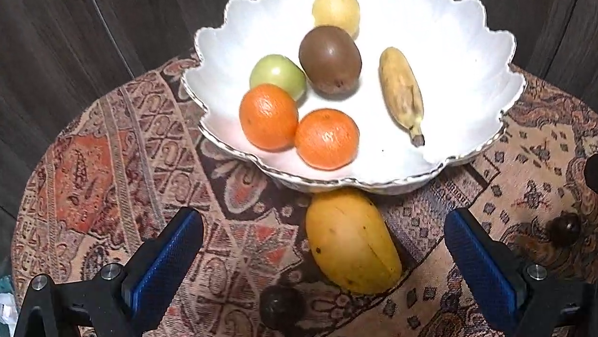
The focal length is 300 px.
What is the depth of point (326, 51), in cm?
23.7
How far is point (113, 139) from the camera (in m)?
0.262
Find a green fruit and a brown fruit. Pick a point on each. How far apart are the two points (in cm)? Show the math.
Green fruit: at (277, 70), depth: about 23.5 cm
Brown fruit: at (331, 59), depth: about 23.7 cm
Offset across the image: about 4.4 cm
Depth offset = 23.7 - 23.5 = 0.2 cm
Total distance = sqrt(offset across the image^2 + depth offset^2) = sqrt(4.4^2 + 0.2^2) = 4.4 cm
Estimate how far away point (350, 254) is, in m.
0.158
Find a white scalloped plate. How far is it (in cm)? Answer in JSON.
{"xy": [459, 62], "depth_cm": 26.9}
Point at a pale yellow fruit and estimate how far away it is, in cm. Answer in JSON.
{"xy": [336, 7], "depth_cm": 29.1}
